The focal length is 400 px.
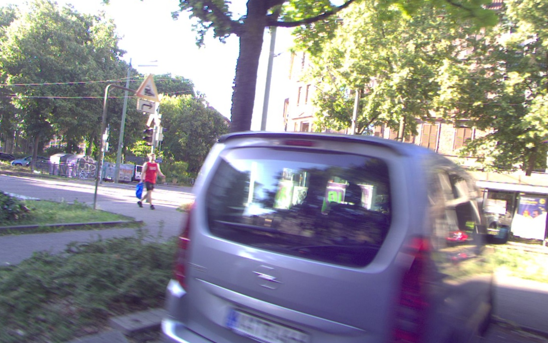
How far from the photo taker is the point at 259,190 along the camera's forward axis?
10.7 ft

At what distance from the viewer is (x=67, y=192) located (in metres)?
17.2

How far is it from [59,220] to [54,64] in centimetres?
3036

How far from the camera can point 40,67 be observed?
36284mm

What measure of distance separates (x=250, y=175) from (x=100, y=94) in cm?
3551

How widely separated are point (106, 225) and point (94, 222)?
536 mm

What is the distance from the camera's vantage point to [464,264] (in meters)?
2.26

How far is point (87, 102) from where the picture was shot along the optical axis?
3620 cm

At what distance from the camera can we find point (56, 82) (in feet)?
113

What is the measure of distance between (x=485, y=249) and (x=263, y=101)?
1028cm

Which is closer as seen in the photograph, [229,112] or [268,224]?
[268,224]

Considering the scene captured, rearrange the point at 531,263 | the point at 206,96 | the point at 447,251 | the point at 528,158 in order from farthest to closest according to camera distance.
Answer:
the point at 206,96 > the point at 528,158 > the point at 531,263 > the point at 447,251

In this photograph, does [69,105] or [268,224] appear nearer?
[268,224]

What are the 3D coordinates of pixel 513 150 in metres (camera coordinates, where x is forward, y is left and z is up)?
(18.17, -11.27, 0.93)

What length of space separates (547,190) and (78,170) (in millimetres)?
29505

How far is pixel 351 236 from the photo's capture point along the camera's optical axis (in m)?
2.12

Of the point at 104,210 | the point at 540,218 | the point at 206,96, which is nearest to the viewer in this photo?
the point at 104,210

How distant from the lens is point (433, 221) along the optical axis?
6.14 feet

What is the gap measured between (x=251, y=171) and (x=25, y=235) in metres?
6.59

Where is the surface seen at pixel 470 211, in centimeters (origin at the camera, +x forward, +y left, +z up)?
(266, -136, -27)

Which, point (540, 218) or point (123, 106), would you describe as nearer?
point (540, 218)

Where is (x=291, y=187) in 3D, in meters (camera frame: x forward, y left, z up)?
(2.35, -0.11, -0.09)

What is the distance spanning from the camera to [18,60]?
32419 mm
